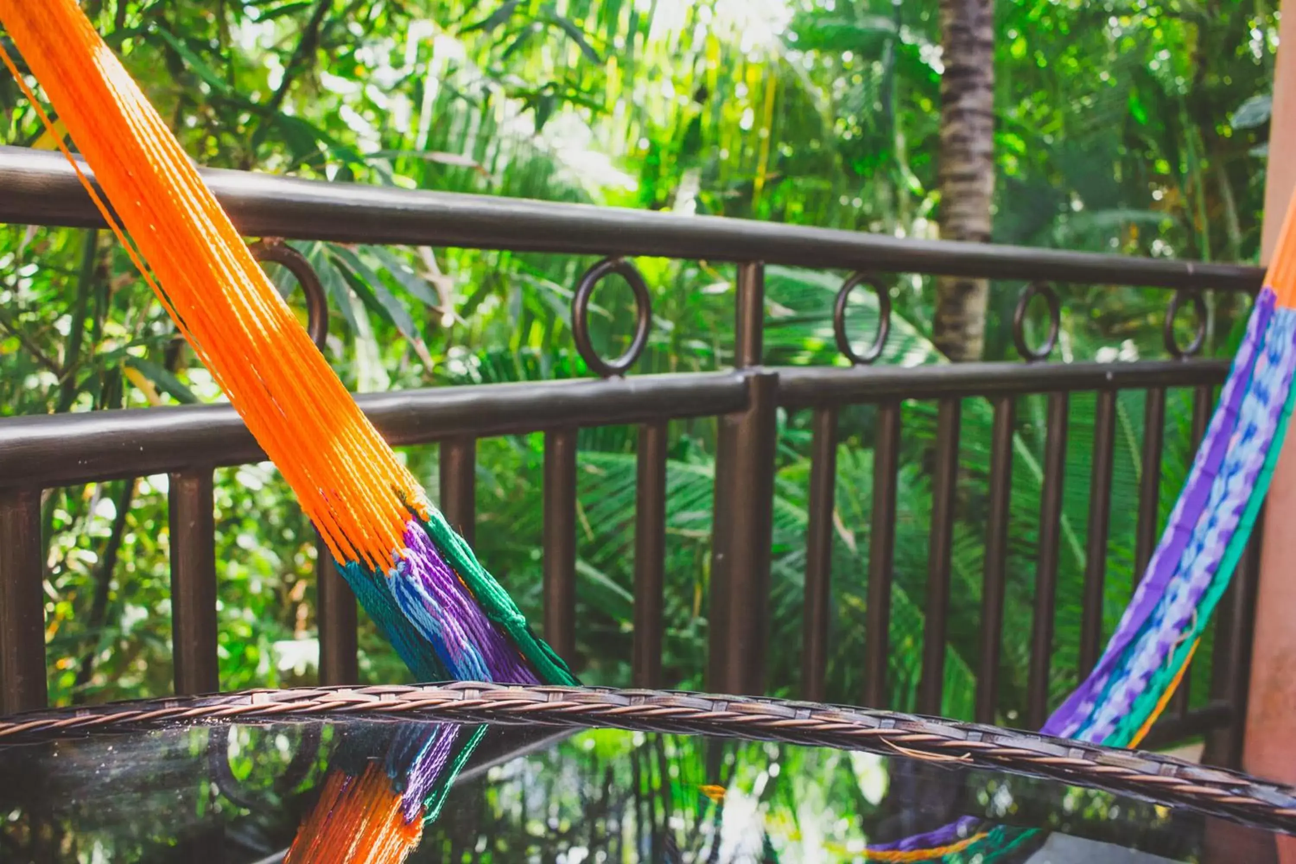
Compute the norm of the vector from the circular metal ring decoration @ (585, 316) to the railing post @ (743, 508).
Options: 0.31 m | 0.18 m
Answer: 0.31 m
From the camera, how far is the surface at (725, 246)?
Options: 2.86 m | 1.74 m | 4.69 m
Answer: 1.74 m
The circular metal ring decoration @ (585, 316) and the green leaf @ (381, 300): how much farther off is the second one?
Options: 0.52 m | 0.35 m | 0.76 m | 1.12 m
Answer: 0.35 m
How far is the railing post @ (743, 508) from me, looking through this camera?
Options: 3.47 m | 1.84 m
Answer: 1.84 m
Please compare the surface at (743, 570) and the surface at (197, 674) and say which is nearer to the camera.
Options: the surface at (197, 674) | the surface at (743, 570)
Answer: the surface at (197, 674)
Does the gap between the lens and the surface at (90, 214) exceed 0.7 m?
Options: No | Yes
Answer: Yes
